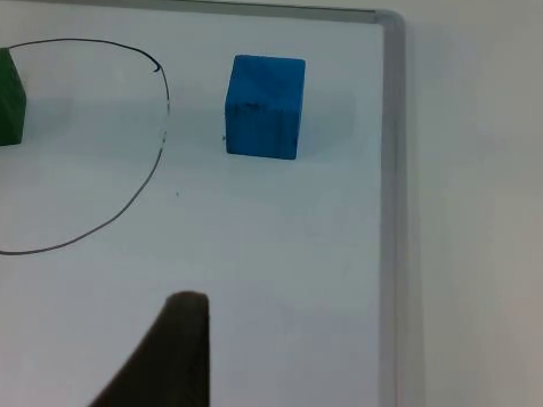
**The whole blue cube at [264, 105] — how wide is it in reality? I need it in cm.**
4.7

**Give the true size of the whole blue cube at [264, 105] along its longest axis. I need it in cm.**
6.6

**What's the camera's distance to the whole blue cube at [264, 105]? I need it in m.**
0.441

